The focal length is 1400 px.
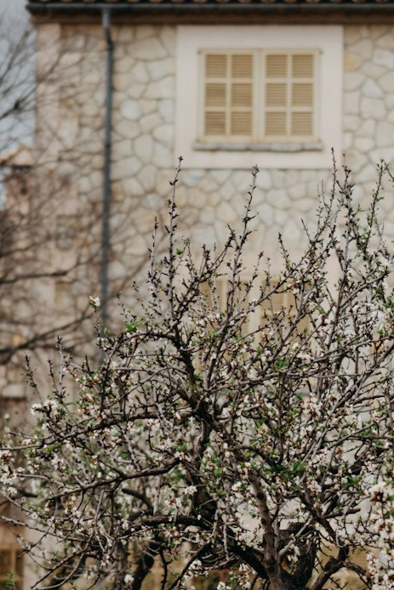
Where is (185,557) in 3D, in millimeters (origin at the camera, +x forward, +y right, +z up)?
(8090, -70, -1529)

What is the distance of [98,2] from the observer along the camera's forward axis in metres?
19.2

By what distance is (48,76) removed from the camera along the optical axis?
62.8 ft

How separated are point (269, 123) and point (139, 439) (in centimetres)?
1111

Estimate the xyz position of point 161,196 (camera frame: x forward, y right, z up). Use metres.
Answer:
(18.99, -0.48, 1.31)

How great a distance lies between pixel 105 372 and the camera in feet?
22.9

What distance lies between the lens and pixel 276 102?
751 inches

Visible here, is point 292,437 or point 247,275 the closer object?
point 292,437

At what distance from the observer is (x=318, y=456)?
678 cm

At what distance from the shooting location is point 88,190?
1908cm

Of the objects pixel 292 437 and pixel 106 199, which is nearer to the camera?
pixel 292 437

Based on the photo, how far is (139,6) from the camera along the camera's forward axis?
19.2 meters

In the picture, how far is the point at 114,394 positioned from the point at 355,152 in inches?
468

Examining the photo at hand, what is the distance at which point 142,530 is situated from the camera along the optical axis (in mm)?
7018

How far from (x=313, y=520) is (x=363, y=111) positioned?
42.6 ft

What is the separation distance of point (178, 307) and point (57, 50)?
1281 cm

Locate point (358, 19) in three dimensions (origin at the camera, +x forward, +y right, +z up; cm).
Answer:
(1907, 216, 366)

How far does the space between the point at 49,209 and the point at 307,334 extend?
11404mm

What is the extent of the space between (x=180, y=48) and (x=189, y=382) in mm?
13010

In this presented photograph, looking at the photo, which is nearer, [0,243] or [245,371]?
[245,371]

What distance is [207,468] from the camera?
270 inches
